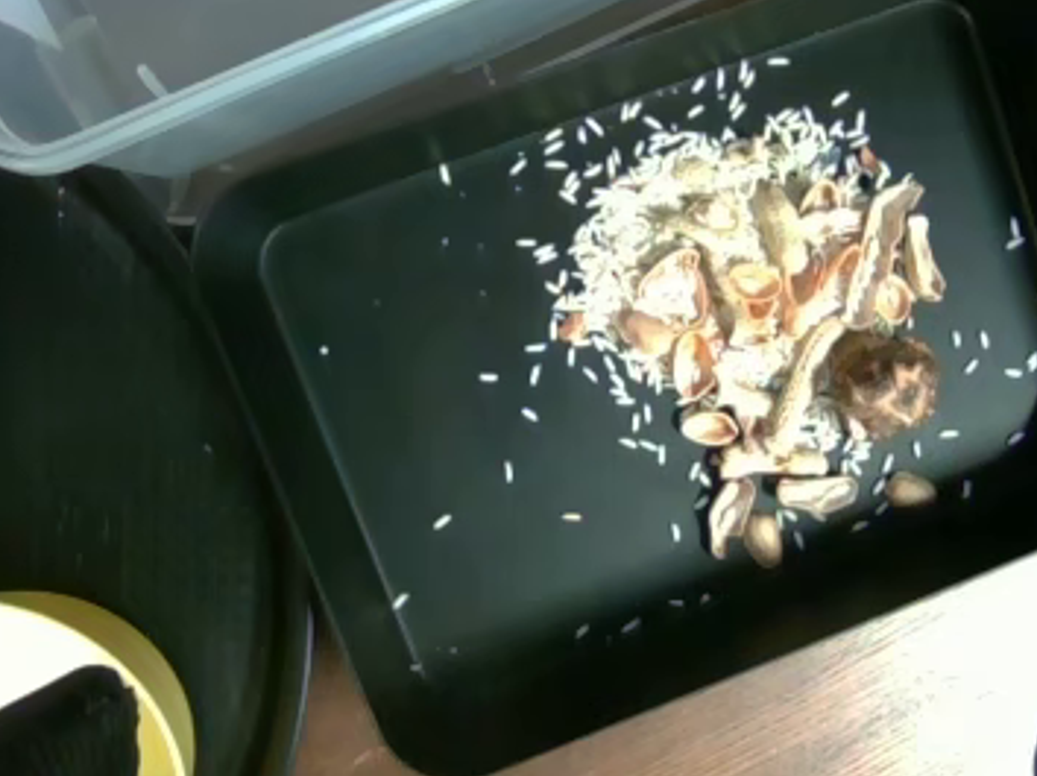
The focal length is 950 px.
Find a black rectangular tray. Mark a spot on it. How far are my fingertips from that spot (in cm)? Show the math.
Where the fingertips would meet: at (578, 725), depth ≈ 9.5 cm
Black rectangular tray: at (566, 622), depth ≈ 32.1 cm
Ahead = object depth - fingertip depth = 32.1 - 9.5 = 22.6 cm
Right of the fingertips ≈ -0.4 cm
Down from the fingertips ≈ 4.8 cm
Distance = √(ahead² + right² + down²) = √(22.6² + (-0.4)² + 4.8²) = 23.1 cm
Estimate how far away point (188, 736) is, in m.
0.298
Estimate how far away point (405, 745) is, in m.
0.287
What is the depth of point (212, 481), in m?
0.303
